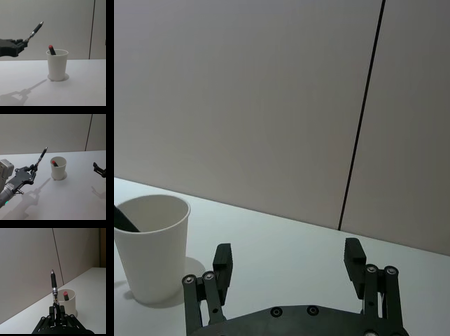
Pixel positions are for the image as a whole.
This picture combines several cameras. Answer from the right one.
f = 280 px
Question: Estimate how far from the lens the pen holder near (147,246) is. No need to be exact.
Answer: 29 cm

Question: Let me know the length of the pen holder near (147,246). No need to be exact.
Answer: 13 cm

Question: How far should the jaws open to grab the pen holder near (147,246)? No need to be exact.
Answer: 7 cm

